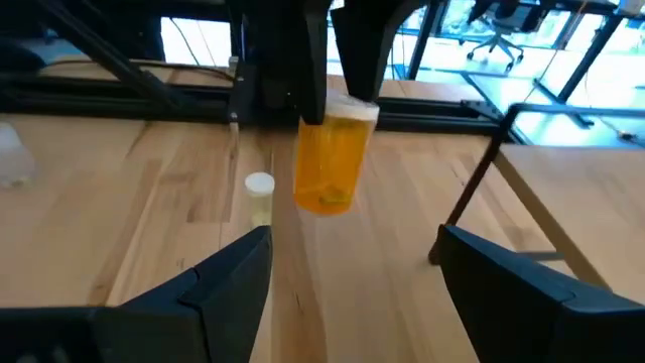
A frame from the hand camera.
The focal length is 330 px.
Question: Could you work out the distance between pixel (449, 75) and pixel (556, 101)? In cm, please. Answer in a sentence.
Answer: The actual distance between pixel (449, 75) and pixel (556, 101) is close to 97.6 cm.

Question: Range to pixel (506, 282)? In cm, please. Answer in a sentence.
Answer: The z-distance from the camera to pixel (506, 282) is 7.1 cm.

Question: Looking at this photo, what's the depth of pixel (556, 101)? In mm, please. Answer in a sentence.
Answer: In camera coordinates, pixel (556, 101) has a depth of 2909 mm.

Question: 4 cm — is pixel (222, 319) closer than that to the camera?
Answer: No.

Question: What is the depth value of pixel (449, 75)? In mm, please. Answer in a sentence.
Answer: The range from the camera to pixel (449, 75) is 2973 mm.

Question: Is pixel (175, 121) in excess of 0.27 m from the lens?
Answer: Yes.

